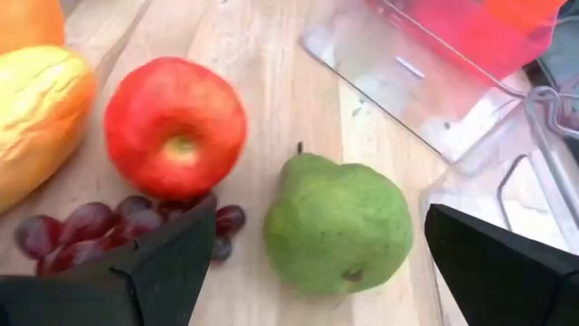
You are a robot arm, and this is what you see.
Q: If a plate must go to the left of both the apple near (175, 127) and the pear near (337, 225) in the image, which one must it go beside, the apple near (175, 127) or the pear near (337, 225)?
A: The apple.
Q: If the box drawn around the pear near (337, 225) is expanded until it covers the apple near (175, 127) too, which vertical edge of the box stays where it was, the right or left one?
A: Right.
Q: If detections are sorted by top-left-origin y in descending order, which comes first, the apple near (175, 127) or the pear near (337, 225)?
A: The pear.
